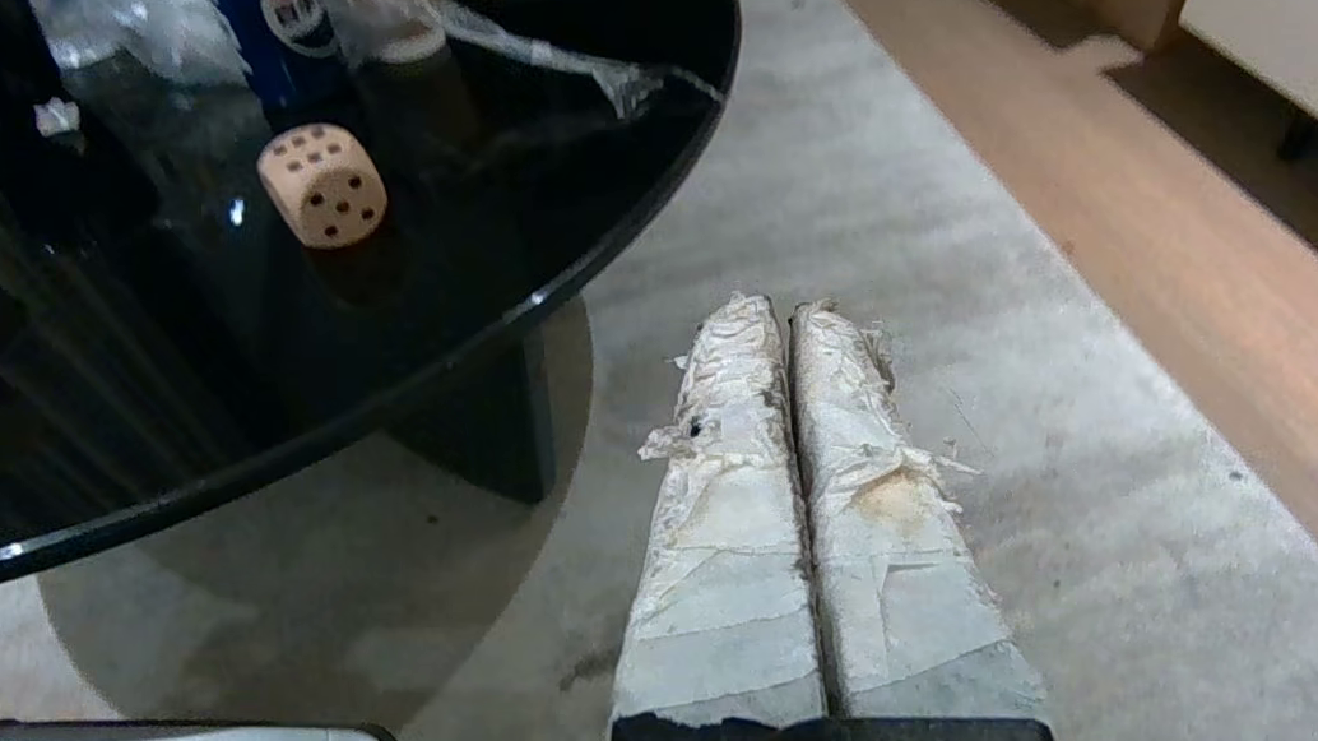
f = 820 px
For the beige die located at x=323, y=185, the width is 2.1 inches.
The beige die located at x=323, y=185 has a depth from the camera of 17.1 inches.
